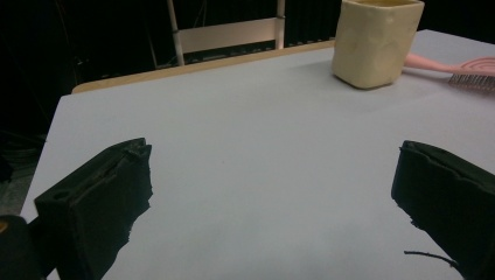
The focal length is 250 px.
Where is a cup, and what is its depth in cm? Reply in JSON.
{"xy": [377, 40], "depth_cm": 32.4}
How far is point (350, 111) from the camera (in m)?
0.326
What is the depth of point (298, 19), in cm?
225.1
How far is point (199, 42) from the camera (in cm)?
171.0
